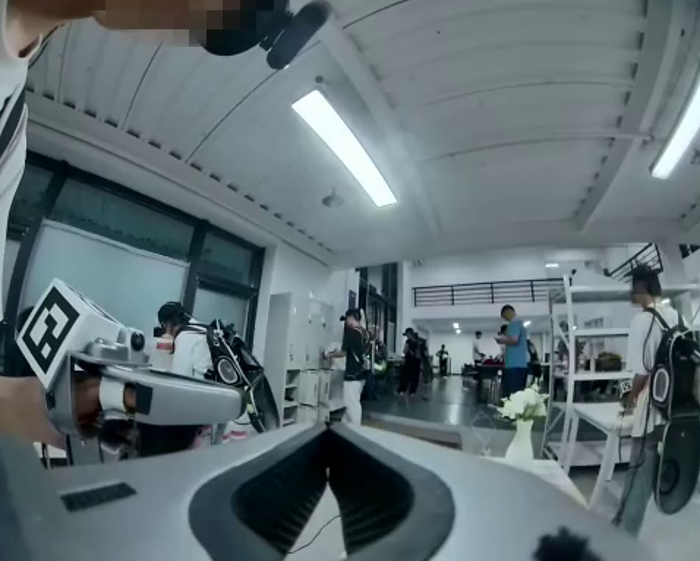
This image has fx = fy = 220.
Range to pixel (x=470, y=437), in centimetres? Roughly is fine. 212cm
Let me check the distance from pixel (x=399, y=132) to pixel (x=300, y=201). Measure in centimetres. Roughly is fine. 141cm
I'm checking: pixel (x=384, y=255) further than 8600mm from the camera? No
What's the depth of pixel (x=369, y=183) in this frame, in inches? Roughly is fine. 71in
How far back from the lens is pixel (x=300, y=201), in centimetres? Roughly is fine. 258cm
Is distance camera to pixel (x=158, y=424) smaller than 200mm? Yes
